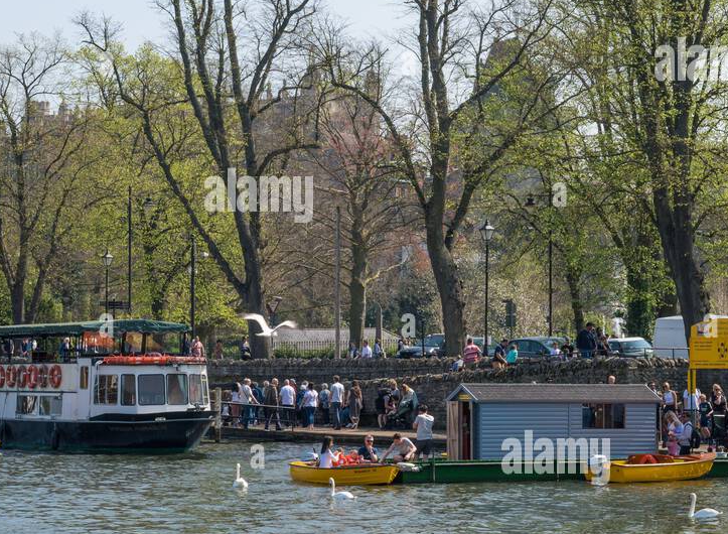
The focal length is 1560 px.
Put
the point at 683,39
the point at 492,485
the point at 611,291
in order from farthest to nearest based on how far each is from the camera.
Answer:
the point at 611,291 → the point at 683,39 → the point at 492,485

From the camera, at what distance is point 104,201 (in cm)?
7063

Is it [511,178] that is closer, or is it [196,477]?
[196,477]

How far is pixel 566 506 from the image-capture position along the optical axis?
3433cm

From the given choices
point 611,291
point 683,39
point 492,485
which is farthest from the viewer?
point 611,291

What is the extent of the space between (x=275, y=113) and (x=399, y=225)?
10339 mm

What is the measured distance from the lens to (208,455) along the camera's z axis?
47353 millimetres

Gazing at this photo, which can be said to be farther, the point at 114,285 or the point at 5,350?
the point at 114,285

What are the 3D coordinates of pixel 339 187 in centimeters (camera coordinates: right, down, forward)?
(-123, -400, 7886)

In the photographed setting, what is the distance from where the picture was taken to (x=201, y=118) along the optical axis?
193ft

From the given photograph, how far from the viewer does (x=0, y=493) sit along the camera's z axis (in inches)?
1504

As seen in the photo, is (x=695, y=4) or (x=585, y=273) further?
(x=585, y=273)

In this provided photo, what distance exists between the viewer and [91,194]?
7164 centimetres

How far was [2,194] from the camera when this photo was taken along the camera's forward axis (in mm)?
71671

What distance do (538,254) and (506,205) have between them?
2.49m

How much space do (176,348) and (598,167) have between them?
789 inches

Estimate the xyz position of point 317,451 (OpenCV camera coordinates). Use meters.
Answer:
(-1.35, 5.37, 45.38)

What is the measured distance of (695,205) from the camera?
5427cm

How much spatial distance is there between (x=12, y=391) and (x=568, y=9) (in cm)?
2291

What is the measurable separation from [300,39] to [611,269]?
1538cm

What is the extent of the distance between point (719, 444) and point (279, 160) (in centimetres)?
3282

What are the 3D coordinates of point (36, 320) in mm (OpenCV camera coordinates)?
(-16350, 2703, 77061)

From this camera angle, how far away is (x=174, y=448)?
48.0m
